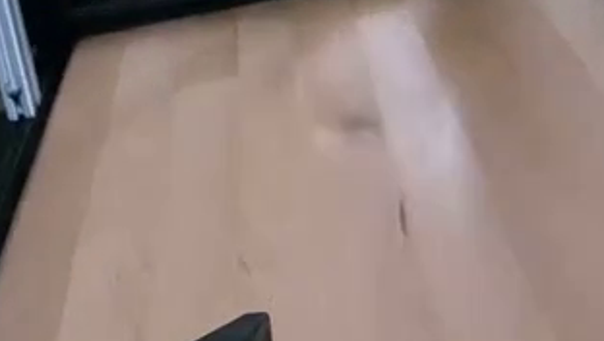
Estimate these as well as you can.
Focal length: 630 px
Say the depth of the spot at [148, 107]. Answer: Its depth is about 47.0 cm.
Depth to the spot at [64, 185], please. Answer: I'd say 42.2 cm.
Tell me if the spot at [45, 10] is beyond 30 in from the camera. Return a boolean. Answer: False
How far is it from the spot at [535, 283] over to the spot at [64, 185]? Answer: Around 29.4 cm, point to point.
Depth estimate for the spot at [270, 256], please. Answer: It's roughly 33.2 cm from the lens.
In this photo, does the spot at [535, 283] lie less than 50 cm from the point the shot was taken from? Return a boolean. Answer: True
